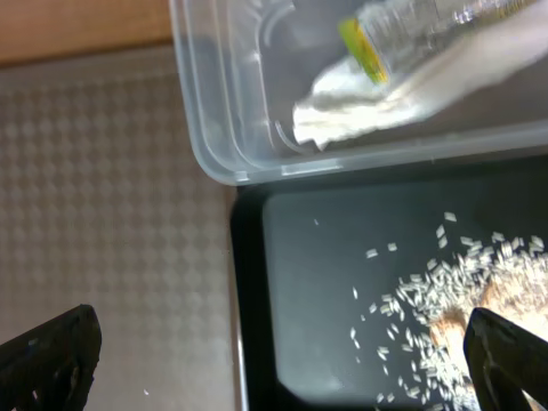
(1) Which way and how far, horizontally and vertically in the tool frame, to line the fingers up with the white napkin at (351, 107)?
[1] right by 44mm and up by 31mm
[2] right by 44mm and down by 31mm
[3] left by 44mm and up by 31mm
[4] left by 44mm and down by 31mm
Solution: 1
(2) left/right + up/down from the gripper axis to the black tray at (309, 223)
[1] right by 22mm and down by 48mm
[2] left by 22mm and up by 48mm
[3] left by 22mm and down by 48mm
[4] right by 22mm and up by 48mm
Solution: 1
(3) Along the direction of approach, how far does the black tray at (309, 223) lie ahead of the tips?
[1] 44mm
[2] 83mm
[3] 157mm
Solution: 3
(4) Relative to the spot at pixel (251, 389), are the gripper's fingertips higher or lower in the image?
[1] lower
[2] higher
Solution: 2
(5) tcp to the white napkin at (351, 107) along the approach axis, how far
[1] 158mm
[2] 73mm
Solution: 1
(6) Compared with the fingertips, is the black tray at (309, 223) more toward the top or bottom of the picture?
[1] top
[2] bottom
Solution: 1
